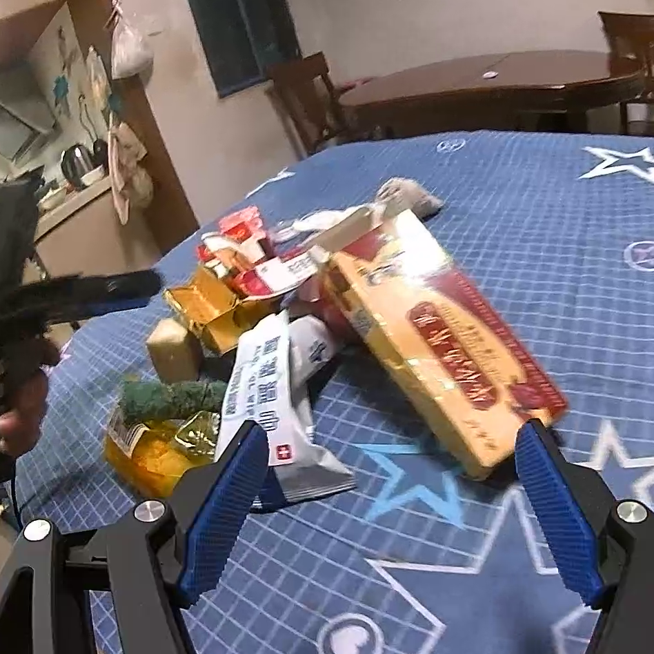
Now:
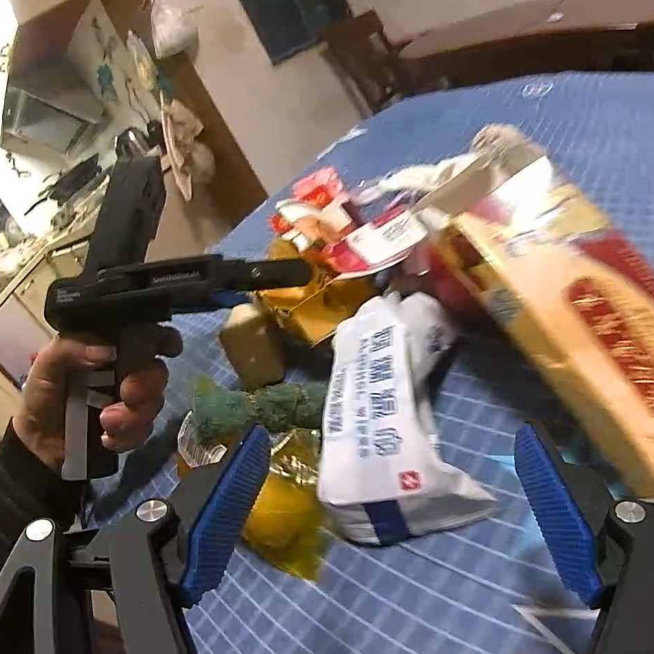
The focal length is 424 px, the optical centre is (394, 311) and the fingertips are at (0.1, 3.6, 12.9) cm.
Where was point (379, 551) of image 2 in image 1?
[262, 516]
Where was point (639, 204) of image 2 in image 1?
[514, 250]
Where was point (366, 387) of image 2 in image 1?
[256, 380]
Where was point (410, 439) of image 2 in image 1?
[286, 420]
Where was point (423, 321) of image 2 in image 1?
[308, 337]
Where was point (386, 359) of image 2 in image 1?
[273, 360]
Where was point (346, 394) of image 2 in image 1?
[241, 386]
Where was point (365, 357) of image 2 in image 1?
[258, 358]
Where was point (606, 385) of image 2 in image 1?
[435, 383]
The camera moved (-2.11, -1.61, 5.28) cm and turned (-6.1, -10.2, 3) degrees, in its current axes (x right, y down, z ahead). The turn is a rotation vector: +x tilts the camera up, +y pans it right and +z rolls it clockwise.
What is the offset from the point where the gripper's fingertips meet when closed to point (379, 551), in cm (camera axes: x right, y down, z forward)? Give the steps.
In image 1: (262, 516)
Lens distortion: significant, but it mostly cancels in the depth
Without the rotation = (262, 516) rotated by (6.1, 10.2, -3) degrees = (354, 461)
Disparity in y = 461 − 551 = -90 px
Pixels from centre = 461 − 311 = 150 px
Depth = (focal length × move down − pixels from centre × move ahead) / disparity = (424 × (-1.61) − 150 × 5.28) / (-90) = (-682.64 − 792) / (-90) = -1474.64 / (-90) = 16.4 cm
Right of the camera ≈ -0.6 cm
Down from the camera ≈ 10.5 cm
From the fingertips = (right, down, depth) − fingertips = (-0.6, 10.5, 16.4) − (0.1, 3.6, 12.9) = (-0.7, 6.9, 3.5) cm
If I closed now, would that point be between the fingertips? no
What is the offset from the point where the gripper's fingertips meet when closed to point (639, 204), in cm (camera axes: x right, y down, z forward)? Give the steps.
In image 1: (514, 250)
Lens distortion: too large to triangulate
Estimated depth ≈ 26.0 cm
Right of the camera ≈ 17.6 cm
Down from the camera ≈ -7.7 cm
From the fingertips = (right, down, depth) − fingertips = (17.6, -7.7, 26.0) − (0.1, 3.6, 12.9) = (17.5, -11.3, 13.1) cm
If I closed now, would that point be between the fingertips? no
